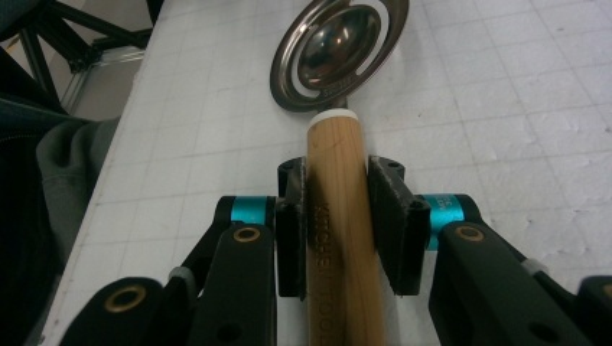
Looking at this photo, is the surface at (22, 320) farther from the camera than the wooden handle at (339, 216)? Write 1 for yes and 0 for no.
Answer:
1
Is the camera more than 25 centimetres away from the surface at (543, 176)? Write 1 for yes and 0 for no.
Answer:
0
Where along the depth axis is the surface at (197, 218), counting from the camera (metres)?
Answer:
0.131 metres
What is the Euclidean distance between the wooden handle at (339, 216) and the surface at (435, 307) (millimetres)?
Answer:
30 millimetres
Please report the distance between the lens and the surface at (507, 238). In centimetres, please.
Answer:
10.2 centimetres
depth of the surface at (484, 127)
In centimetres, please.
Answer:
12.3 centimetres
